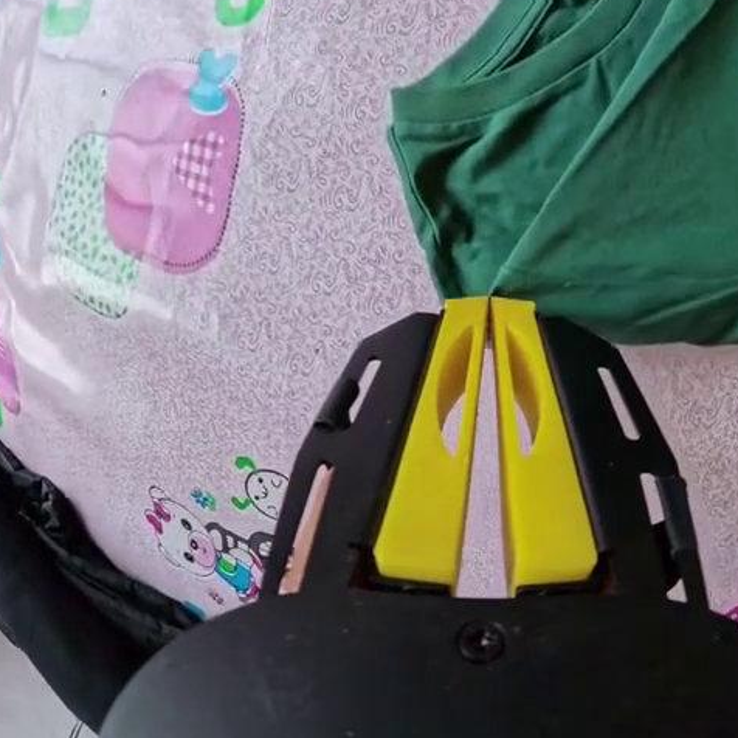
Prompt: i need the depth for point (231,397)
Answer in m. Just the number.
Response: 0.280

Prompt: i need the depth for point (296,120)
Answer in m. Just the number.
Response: 0.201

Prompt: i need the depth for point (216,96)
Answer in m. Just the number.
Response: 0.212

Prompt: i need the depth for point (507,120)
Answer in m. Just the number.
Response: 0.162

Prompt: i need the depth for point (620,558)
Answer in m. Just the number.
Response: 0.058

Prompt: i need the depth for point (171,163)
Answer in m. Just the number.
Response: 0.237

